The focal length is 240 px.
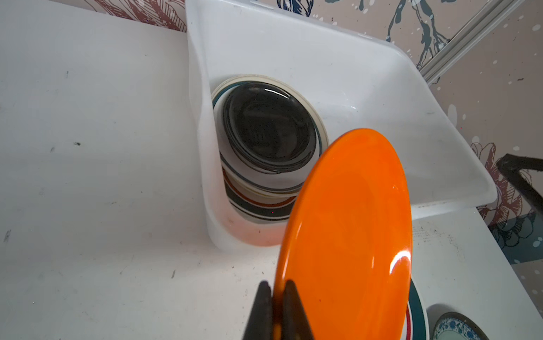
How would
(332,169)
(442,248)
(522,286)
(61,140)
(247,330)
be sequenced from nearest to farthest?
(247,330)
(332,169)
(61,140)
(442,248)
(522,286)

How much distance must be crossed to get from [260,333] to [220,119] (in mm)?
280

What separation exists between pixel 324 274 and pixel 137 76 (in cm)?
39.9

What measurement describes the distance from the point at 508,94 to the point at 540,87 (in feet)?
0.179

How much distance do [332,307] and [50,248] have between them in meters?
0.279

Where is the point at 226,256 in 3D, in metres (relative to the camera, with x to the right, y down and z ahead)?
(-0.056, 0.100, 0.302)

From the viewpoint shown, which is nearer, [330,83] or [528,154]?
[330,83]

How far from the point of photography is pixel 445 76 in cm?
68.5

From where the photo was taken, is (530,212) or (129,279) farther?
(530,212)

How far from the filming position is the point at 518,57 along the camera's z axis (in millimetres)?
532

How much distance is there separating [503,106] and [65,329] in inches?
34.18

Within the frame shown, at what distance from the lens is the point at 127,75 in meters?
0.369

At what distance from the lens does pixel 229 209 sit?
0.581 feet

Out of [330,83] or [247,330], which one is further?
[330,83]

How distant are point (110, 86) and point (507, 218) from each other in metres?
0.863

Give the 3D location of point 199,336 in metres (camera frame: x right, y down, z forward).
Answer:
(-0.075, 0.161, 0.258)

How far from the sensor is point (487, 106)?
1.939 feet

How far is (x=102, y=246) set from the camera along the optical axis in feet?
0.855

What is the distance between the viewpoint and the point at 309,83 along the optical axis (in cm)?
46.4

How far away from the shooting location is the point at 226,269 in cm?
29.6

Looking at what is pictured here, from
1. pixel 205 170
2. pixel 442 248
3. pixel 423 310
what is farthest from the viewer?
pixel 442 248

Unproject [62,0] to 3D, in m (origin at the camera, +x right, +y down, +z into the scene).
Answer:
(-0.358, -0.270, 0.395)

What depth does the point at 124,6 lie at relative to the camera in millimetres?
422
